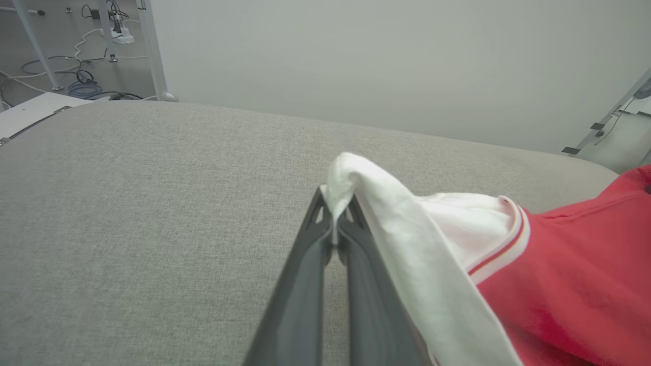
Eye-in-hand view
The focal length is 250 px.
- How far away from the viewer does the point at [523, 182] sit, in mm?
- Looks like 364 millimeters.
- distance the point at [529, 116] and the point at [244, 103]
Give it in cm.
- Around 76.2 centimeters, point to point.
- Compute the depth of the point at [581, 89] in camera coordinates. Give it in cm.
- Roughly 61.1 centimeters from the viewpoint.
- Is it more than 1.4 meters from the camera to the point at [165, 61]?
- No.
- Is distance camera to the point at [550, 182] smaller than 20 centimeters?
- No.
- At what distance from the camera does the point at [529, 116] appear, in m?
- 0.663 meters.
